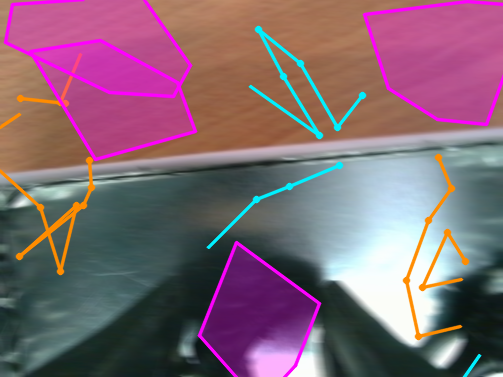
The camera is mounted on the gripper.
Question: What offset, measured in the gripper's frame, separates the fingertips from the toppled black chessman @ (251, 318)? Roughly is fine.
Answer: In the end effector's own frame, reaching the toppled black chessman @ (251, 318) takes a move of 0 cm left, 1 cm down and 0 cm back.

